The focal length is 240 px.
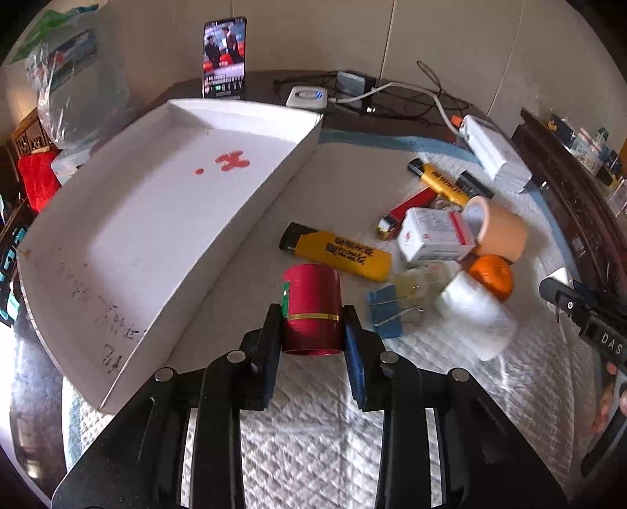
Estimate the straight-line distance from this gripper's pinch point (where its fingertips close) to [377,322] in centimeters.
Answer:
4.5

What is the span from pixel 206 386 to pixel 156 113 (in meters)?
0.37

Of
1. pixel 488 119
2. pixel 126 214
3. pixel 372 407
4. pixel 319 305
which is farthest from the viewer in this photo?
pixel 488 119

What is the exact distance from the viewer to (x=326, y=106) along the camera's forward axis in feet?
0.97

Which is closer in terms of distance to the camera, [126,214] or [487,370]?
[487,370]

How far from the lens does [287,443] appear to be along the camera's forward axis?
105 mm

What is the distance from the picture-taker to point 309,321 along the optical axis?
0.332ft

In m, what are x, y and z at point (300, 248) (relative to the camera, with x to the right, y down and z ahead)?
(-0.007, -0.005, 0.164)

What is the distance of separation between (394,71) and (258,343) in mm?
702

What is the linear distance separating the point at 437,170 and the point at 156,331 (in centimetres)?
30.7

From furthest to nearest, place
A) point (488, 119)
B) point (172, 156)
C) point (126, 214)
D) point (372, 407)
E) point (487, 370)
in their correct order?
point (488, 119) > point (172, 156) > point (126, 214) > point (487, 370) > point (372, 407)

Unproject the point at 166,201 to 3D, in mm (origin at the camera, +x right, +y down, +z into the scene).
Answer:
(-137, -51, 196)

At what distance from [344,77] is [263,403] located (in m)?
0.47

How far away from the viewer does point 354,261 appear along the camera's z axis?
0.519 feet

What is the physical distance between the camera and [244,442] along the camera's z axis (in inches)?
4.06

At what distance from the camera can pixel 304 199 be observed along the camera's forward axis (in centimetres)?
20.4

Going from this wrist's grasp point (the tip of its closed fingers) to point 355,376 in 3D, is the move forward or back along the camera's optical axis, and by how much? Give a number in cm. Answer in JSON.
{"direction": "back", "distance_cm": 5.3}

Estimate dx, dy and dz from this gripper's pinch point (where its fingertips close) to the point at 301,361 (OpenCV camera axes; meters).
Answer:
(-0.005, 0.028, 0.002)

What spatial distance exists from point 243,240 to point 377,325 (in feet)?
0.37

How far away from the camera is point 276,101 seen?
32.7 cm

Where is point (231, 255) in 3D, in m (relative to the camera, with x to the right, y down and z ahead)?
(-0.055, 0.000, 0.162)

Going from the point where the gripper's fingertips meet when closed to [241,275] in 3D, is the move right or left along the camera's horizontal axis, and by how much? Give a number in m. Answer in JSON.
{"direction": "left", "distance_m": 0.048}

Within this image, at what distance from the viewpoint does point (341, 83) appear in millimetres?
364

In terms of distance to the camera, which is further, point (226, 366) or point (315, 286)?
point (315, 286)

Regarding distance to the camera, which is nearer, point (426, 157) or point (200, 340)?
point (200, 340)

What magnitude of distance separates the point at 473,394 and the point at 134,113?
861 mm

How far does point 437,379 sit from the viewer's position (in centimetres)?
7.0
